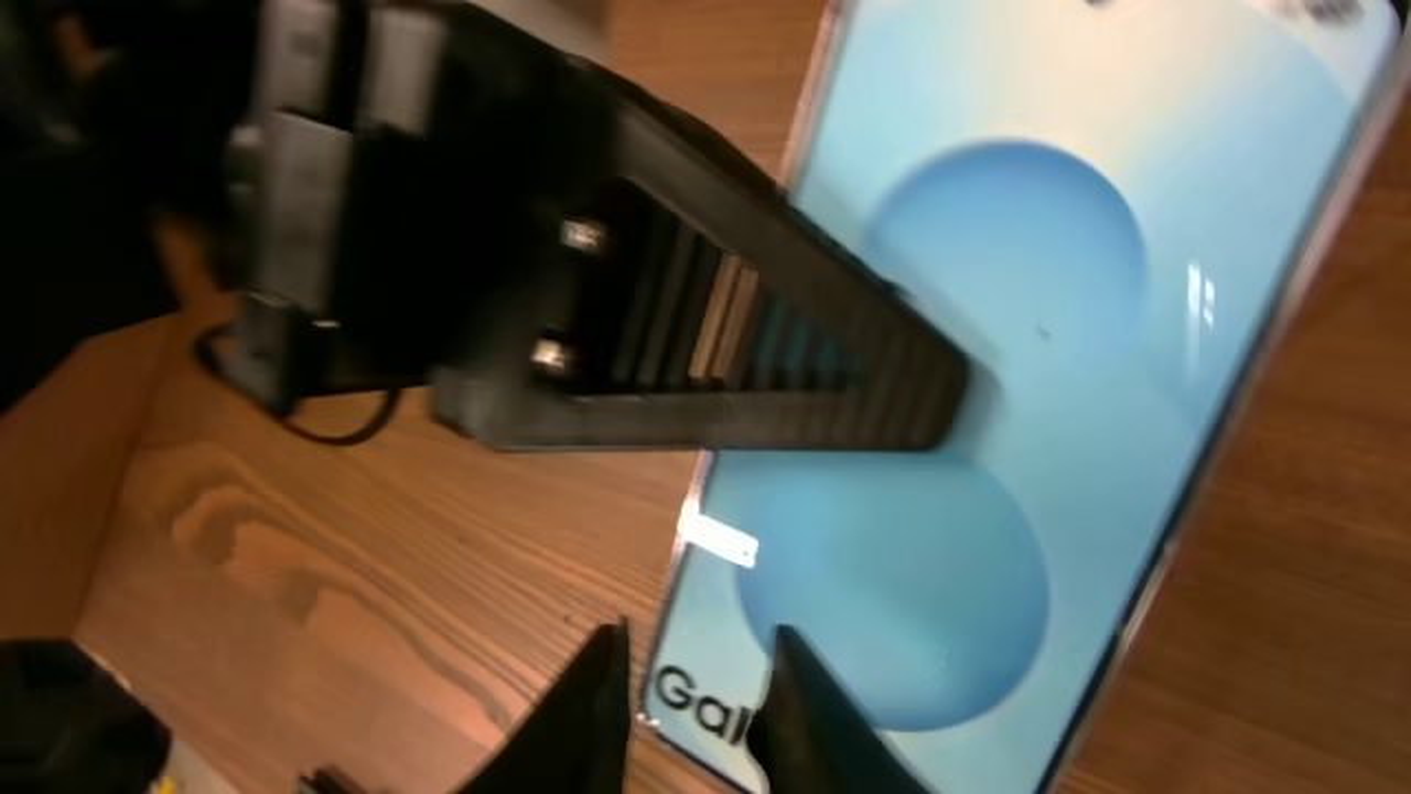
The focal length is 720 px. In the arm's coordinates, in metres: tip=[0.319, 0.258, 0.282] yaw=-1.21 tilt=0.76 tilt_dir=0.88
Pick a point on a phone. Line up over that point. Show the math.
Phone: at (1085, 157)
Spot straight below the gripper: (953, 582)
Error right in the picture: about 0.053 m
Error up in the picture: about 0.069 m
Picture right, in the arm's axes = (cos(yaw), sin(yaw)) = (cos(-1.21), sin(-1.21)) = (0.353, -0.936)
Picture up, in the arm's axes = (-sin(yaw), cos(yaw)) = (0.936, 0.353)
Move = error right * picture right + error up * picture up = 0.053 * (0.353, -0.936) + 0.069 * (0.936, 0.353) = (0.083, -0.025) m
Goal = tip + move = (0.319, 0.258) + (0.083, -0.025) = (0.402, 0.233) m
Distance to move = sqrt(0.083^2 + (-0.025)^2) = 0.087 m
Lined up to begin with (within 0.02 m)? 0.087 >= 0.02, so no
